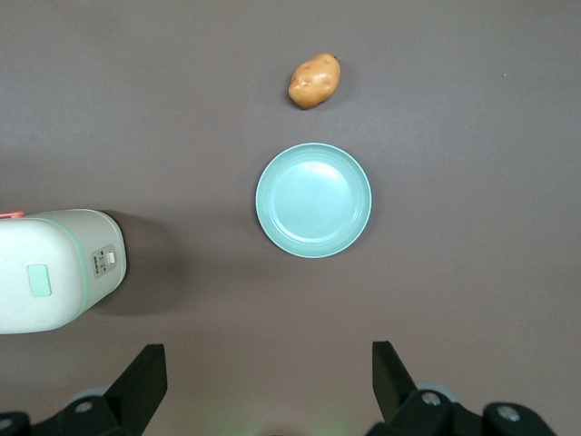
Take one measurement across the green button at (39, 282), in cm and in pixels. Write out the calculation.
Actual size ≈ 4.5 cm
Edge pixels: (36, 264), (42, 296)
Apparent size = sqrt((42 - 36)^2 + (296 - 264)^2) = 33 px
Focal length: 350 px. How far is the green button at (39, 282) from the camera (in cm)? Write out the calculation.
Depth = focal length * actual size / apparent size = 350 * 4.5 / 33 = 47.7 cm
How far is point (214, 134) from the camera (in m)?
0.611
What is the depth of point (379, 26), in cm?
58.1
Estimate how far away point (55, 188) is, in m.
0.630
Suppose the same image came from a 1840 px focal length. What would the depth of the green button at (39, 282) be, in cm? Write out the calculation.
Depth = focal length * actual size / apparent size = 1840 * 4.5 / 33 = 250.9 cm
